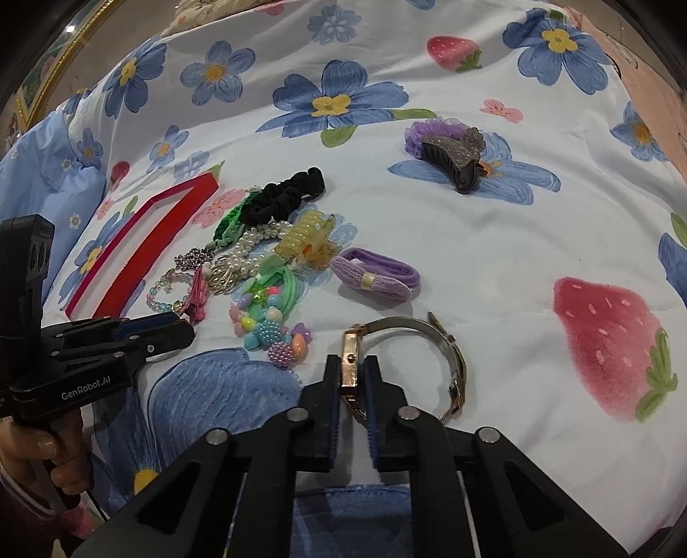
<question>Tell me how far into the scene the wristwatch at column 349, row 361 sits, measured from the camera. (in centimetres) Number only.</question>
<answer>11.5</answer>
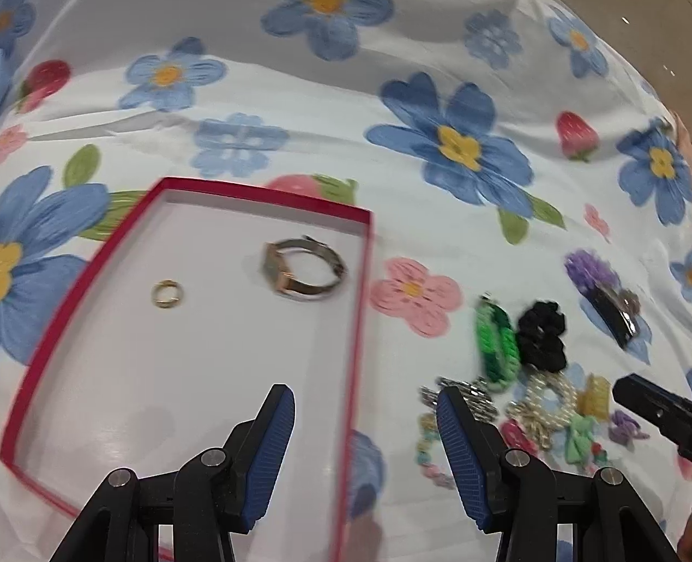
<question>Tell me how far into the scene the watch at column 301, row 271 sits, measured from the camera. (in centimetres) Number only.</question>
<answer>26.8</answer>
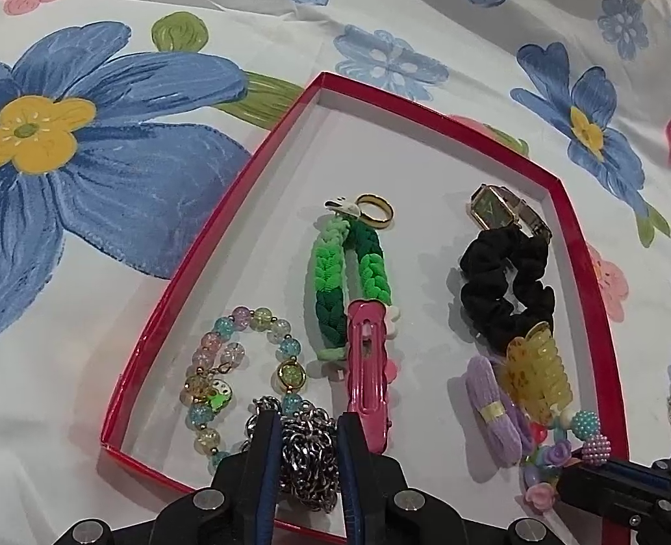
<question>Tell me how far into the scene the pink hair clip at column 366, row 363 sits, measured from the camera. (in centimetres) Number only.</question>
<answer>14.4</answer>
